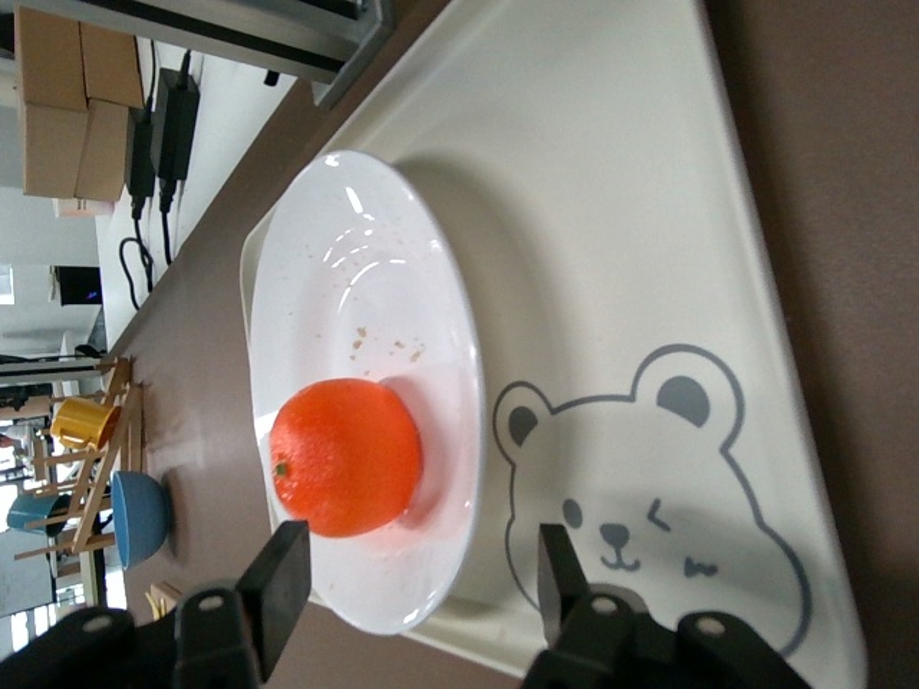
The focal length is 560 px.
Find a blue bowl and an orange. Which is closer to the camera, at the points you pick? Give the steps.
Blue bowl: at (141, 510), depth ≈ 72.5 cm
Orange: at (346, 445), depth ≈ 24.0 cm
Compare the depths: 24.0 < 72.5
Closer: orange
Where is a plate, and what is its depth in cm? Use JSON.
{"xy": [359, 297], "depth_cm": 31.9}
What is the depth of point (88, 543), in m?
0.94
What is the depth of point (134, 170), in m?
0.73
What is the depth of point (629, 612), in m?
0.11
